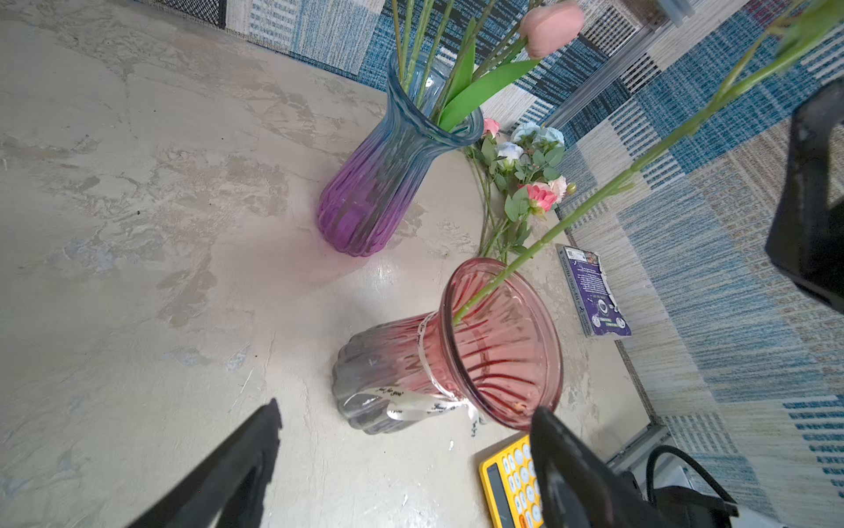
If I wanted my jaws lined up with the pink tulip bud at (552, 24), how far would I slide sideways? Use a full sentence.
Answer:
The off-center distance of the pink tulip bud at (552, 24) from the gripper centerline is 11.7 cm to the right.
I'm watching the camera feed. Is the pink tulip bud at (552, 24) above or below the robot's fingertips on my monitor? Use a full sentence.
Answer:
In the picture, the pink tulip bud at (552, 24) is above the robot's fingertips.
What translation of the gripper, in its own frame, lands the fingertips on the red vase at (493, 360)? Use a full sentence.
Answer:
In the gripper frame, the offset from the fingertips to the red vase at (493, 360) is 7.0 cm to the right, 8.1 cm down and 10.6 cm forward.
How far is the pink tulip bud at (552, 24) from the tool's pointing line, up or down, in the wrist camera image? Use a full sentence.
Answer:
For the arm to point straight at the pink tulip bud at (552, 24), its up/down shift in the gripper's own frame is 13.4 cm up.
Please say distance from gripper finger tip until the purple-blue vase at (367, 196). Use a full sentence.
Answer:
Right now, the purple-blue vase at (367, 196) is 25.9 cm from the gripper tips.
